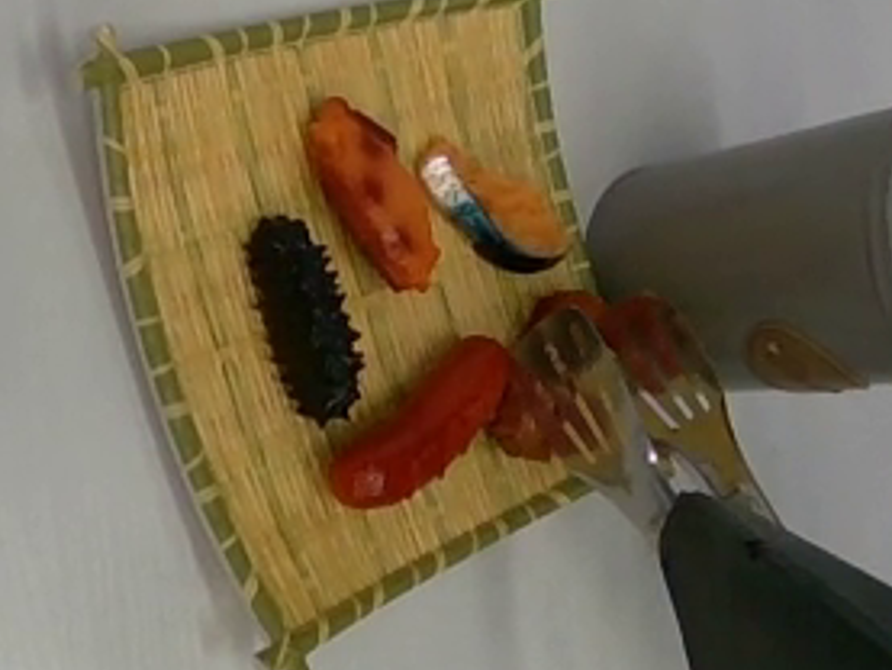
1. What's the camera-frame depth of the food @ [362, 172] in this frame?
44.9 centimetres
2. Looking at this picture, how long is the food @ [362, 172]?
7.6 centimetres
